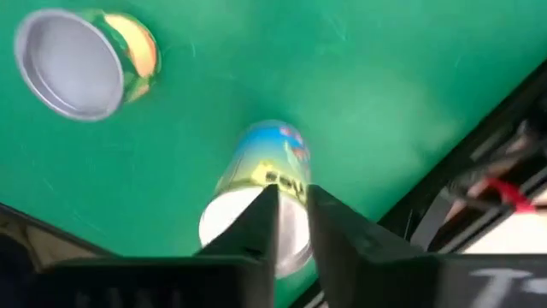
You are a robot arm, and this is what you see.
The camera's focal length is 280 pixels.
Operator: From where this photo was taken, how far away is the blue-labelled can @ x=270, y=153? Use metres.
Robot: About 0.203 m
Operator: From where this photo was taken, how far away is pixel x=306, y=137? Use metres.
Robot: About 0.261 m
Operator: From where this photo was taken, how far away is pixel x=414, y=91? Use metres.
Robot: About 0.229 m
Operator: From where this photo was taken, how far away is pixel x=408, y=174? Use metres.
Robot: About 0.261 m
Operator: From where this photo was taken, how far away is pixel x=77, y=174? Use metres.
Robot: About 0.326 m
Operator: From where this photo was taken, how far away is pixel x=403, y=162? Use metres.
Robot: About 0.257 m
